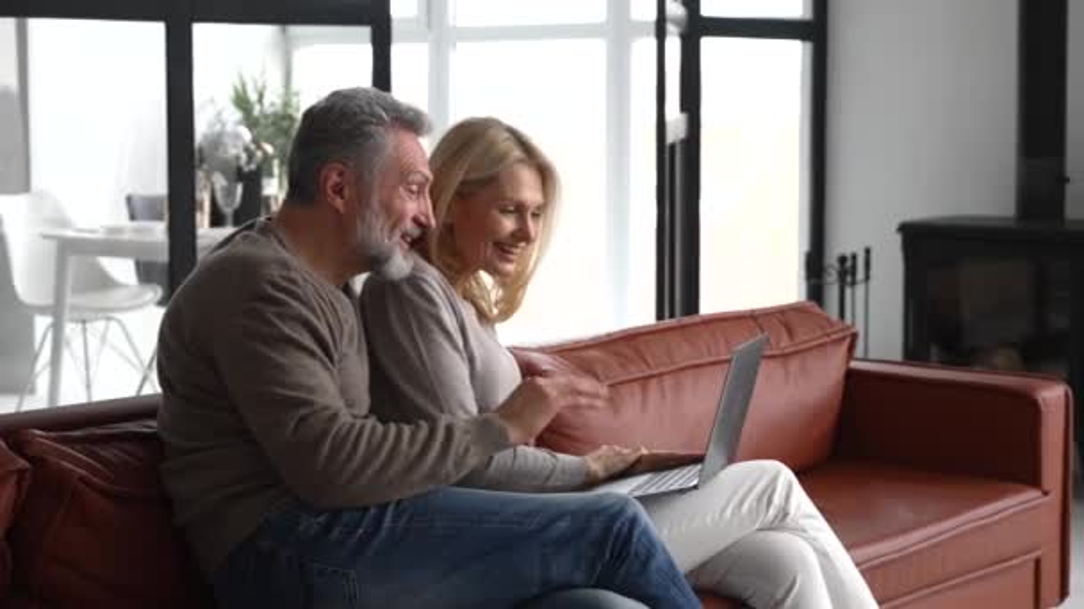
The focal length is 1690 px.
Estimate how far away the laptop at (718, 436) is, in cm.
275.4
